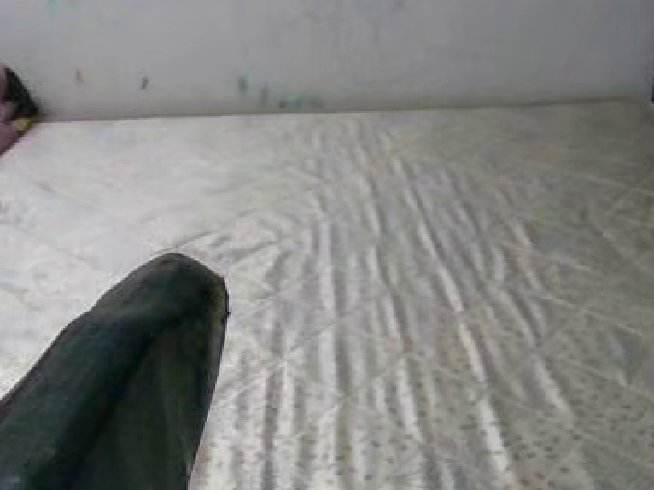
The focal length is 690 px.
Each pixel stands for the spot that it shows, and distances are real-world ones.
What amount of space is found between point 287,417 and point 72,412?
0.612m

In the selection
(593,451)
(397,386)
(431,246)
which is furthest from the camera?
(431,246)

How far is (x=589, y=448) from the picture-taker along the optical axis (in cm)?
60.1

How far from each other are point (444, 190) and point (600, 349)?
421 mm

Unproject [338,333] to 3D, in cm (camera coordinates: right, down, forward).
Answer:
(1.4, 9.8, 77.0)

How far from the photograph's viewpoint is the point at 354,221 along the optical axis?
1004mm

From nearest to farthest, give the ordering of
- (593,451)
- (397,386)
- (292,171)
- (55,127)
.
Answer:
(593,451) → (397,386) → (292,171) → (55,127)

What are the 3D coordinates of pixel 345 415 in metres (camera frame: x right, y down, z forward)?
(0.019, 0.161, 0.655)

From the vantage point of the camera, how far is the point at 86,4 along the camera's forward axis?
53.13 inches

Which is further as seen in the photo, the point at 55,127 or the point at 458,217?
the point at 55,127

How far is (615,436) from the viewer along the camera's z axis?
612 mm

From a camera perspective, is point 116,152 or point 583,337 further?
point 116,152

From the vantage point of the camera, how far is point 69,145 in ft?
4.282

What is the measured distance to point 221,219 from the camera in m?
1.026

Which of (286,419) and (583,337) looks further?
(583,337)

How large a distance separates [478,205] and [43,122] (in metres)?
0.885

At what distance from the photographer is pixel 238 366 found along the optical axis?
728 mm

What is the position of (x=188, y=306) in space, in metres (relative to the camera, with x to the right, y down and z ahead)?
(-0.016, 0.007, 0.086)

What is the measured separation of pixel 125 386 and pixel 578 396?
663 millimetres

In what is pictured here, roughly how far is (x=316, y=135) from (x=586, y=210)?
20.77 inches

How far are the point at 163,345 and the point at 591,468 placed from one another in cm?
59.1

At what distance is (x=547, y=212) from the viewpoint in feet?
3.294

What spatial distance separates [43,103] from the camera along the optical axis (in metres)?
1.427
